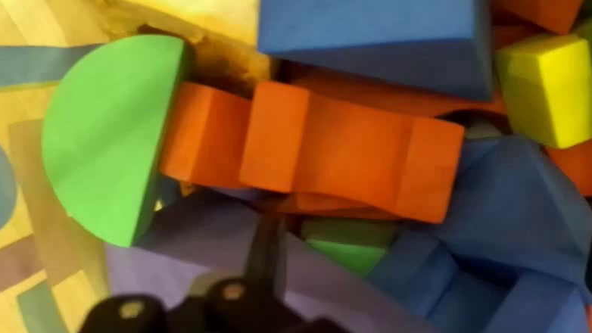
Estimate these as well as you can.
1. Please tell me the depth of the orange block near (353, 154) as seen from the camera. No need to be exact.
Maybe 20 centimeters.
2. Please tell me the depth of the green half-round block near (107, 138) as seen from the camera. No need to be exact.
Maybe 21 centimeters.
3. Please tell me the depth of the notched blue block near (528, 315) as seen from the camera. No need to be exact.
Maybe 18 centimeters.
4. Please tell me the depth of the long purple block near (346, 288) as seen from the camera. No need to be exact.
Maybe 20 centimeters.
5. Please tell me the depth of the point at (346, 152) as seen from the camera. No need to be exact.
Maybe 20 centimeters.
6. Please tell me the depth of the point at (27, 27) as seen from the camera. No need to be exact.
Maybe 36 centimeters.
